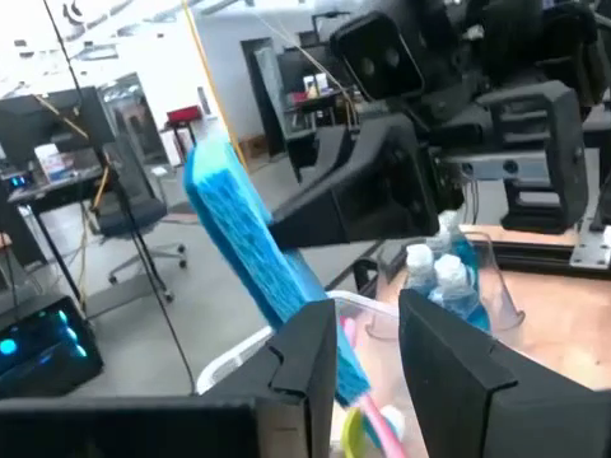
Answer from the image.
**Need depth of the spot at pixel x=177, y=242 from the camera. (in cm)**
The depth is 402.5 centimeters.

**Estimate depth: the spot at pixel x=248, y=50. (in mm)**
Approximately 5982 millimeters.

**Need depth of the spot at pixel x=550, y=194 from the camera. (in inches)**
6.2 inches.

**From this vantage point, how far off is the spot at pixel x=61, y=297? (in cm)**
Somewhere near 227.1 centimeters.

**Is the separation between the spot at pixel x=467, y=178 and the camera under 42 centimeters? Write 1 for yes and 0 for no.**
1

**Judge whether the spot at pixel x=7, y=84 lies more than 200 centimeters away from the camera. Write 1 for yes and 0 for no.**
1

